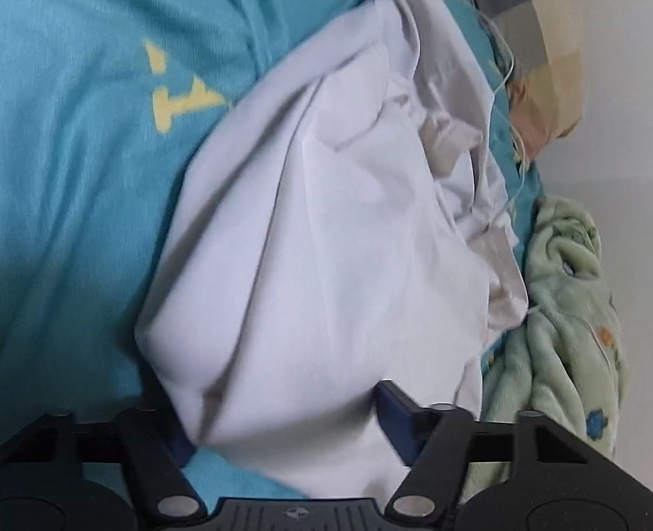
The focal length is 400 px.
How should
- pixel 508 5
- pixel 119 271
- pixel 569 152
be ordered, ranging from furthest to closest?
pixel 569 152 → pixel 508 5 → pixel 119 271

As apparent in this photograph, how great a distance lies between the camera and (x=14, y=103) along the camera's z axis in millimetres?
96

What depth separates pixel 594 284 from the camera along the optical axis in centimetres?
66.0

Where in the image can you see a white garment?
(320, 251)

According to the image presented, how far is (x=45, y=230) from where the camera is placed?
10.7 cm

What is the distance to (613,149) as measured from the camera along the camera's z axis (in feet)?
3.700

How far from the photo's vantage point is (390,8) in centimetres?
26.9

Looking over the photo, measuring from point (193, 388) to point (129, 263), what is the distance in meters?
0.051

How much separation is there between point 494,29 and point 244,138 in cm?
84.9

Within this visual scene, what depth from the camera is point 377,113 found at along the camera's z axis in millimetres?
212

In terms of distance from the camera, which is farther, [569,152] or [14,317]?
[569,152]

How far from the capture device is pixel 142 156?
0.139m

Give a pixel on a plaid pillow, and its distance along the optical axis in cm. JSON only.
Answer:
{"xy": [525, 13], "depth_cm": 73.5}

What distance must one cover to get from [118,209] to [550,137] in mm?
1129

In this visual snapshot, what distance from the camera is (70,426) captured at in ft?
0.259

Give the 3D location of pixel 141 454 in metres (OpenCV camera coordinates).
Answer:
(-0.039, 0.039, 0.072)

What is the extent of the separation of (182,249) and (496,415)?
18.01 inches

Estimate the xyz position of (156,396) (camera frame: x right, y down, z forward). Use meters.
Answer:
(-0.064, 0.049, 0.139)

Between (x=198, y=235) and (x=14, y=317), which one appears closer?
(x=14, y=317)

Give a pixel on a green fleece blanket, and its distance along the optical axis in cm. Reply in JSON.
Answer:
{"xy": [563, 321], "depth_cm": 58.5}
